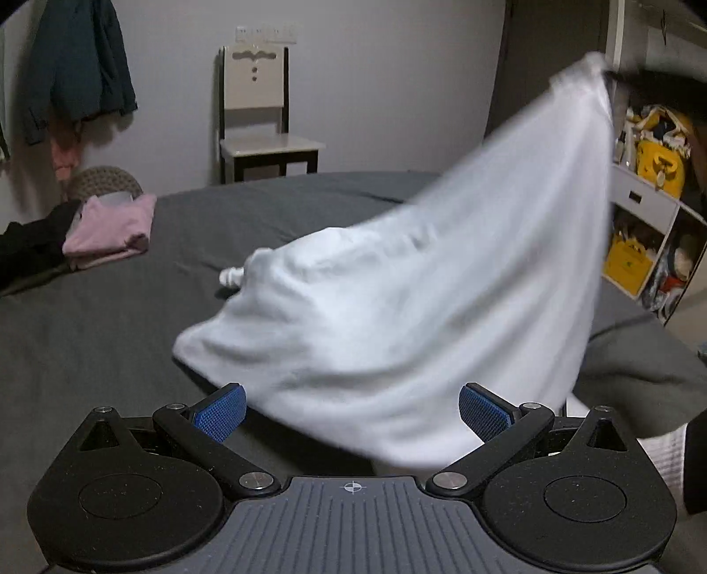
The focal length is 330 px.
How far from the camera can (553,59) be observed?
1.568m

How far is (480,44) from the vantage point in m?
1.857

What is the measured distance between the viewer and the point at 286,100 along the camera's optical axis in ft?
4.987

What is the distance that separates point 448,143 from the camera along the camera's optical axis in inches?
89.93

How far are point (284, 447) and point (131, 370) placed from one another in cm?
17.4

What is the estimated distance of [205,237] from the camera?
0.464 metres

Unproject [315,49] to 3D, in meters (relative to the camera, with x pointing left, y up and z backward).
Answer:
(0.207, 1.319, -1.479)

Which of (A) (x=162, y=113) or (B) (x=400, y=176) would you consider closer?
(B) (x=400, y=176)

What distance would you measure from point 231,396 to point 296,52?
74.47 inches

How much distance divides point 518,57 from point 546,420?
2764 millimetres

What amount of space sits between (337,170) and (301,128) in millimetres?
373

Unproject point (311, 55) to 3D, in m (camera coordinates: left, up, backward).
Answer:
(0.226, 1.285, -1.488)

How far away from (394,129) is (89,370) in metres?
2.158

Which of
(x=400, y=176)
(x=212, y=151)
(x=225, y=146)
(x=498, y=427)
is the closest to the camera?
(x=498, y=427)

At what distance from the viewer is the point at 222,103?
1.364 m

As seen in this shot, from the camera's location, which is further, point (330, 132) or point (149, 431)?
point (330, 132)

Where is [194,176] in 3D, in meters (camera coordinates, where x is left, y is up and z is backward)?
(0.861, 0.608, -1.582)

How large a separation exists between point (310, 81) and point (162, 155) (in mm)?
895

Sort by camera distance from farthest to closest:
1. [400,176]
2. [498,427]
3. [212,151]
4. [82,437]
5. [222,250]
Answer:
[212,151] → [400,176] → [222,250] → [498,427] → [82,437]

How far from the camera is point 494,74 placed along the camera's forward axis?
6.820ft

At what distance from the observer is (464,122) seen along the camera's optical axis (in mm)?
2239

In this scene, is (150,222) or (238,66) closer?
(150,222)

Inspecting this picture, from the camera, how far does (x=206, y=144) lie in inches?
59.72
